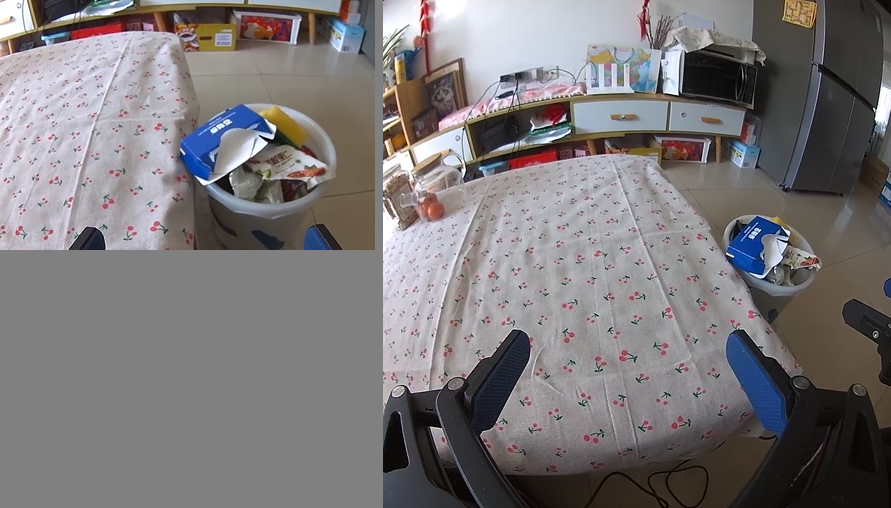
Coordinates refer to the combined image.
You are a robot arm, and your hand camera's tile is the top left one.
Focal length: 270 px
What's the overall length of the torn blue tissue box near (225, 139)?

Around 104 mm, longest side.

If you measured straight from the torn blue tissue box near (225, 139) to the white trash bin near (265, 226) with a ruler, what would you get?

Approximately 124 mm.

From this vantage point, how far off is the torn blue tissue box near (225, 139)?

About 291 mm.

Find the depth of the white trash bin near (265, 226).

Its depth is about 320 mm.

